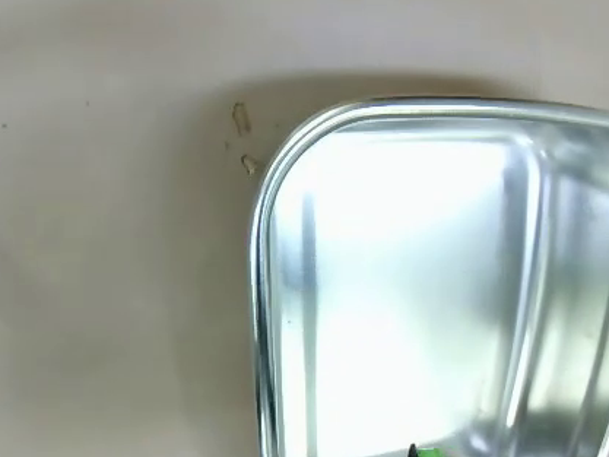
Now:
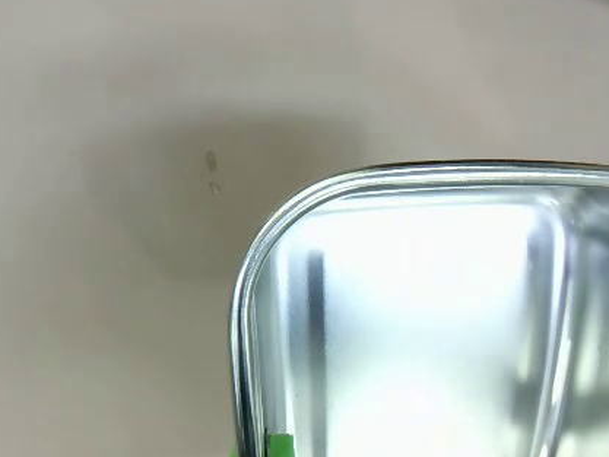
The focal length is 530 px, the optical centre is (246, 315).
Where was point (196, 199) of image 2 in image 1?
[219, 186]
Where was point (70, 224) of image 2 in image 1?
[12, 247]
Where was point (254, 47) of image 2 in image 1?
out of view
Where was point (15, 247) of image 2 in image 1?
out of view
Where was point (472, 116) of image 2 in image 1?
out of view
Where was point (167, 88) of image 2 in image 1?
out of view
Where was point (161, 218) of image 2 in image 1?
[162, 223]
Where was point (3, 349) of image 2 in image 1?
out of view
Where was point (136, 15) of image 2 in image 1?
out of view
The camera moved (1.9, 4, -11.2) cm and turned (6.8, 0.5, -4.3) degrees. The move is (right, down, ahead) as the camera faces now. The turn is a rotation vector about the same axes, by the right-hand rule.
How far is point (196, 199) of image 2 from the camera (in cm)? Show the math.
Same point in image 1: (219, 186)
Lens distortion: small
Without the rotation = (219, 186) rotated by (-6.8, -0.5, 4.3) degrees = (222, 249)
Parallax in y = 249 - 199 = 50 px
Pixels from centre = 249 - 315 = -66 px
Depth = (focal length * move down - pixels from centre * move ahead) / parallax = (530 * 4 - (-66) * (-11.2)) / 50 = (2120 - 739.2) / 50 = 1380.8 / 50 = 27.6 cm
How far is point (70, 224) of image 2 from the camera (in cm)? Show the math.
Same point in image 1: (12, 247)
Lens distortion: too large to triangulate
Estimated depth: about 27.1 cm
